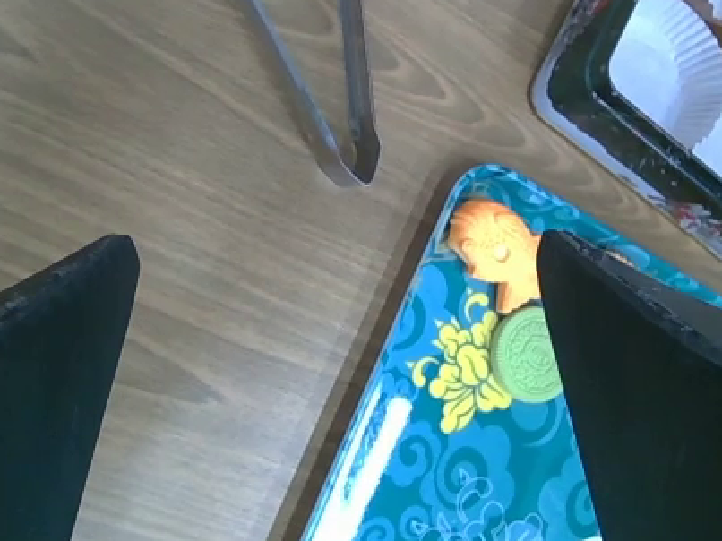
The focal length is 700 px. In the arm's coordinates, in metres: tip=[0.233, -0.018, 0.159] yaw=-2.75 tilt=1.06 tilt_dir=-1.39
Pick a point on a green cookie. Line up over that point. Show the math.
Green cookie: at (522, 350)
Going straight down, the gripper lands at: (210, 260)
Error right in the image ≈ 0.143 m
Error up in the image ≈ -0.042 m
Image right, in the arm's axes = (cos(yaw), sin(yaw)) = (cos(-2.75), sin(-2.75)) = (-0.924, -0.382)
Image up, in the arm's axes = (-sin(yaw), cos(yaw)) = (0.382, -0.924)
Move = error right × image right + error up × image up = 0.143 × (-0.924, -0.382) + (-0.042) × (0.382, -0.924) = (-0.148, -0.016) m
Goal = tip + move = (0.233, -0.018) + (-0.148, -0.016) = (0.085, -0.034) m
Distance to move = √((-0.148)² + (-0.016)²) = 0.149 m
Lined up before the move (within 0.02 m)? 0.149 ≥ 0.02, so no
